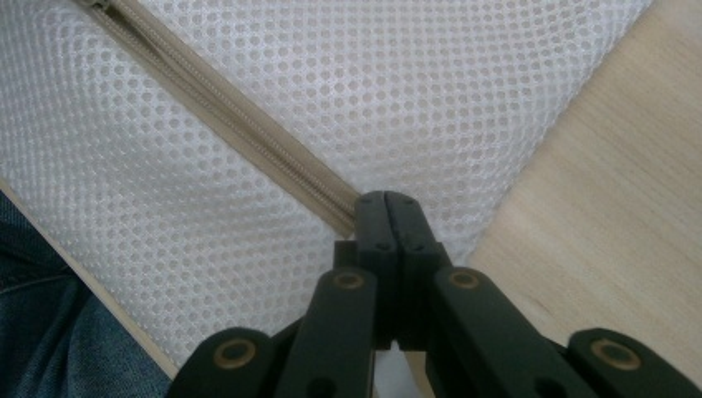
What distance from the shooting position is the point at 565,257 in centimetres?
11.2

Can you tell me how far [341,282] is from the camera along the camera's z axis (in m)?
0.07

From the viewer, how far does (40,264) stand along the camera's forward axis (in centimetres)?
20.7

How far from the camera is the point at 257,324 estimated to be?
3.59 inches

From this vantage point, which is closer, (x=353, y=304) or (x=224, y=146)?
(x=353, y=304)

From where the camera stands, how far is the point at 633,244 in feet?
0.36

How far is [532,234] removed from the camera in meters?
0.11

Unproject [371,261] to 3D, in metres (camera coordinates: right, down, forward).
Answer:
(0.004, 0.012, 0.071)

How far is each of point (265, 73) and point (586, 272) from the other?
0.12 m

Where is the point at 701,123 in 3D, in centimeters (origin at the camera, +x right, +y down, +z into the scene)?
(11.1, -2.4, 11.4)

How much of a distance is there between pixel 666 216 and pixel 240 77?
0.14m

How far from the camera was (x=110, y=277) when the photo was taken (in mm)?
110

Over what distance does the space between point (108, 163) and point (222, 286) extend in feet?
0.20

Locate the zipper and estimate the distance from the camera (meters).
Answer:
[240, 116], 0.101 meters

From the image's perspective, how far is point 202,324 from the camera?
3.62 inches

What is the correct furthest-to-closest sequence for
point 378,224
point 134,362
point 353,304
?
1. point 134,362
2. point 378,224
3. point 353,304

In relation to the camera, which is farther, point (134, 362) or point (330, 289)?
point (134, 362)

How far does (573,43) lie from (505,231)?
0.07m
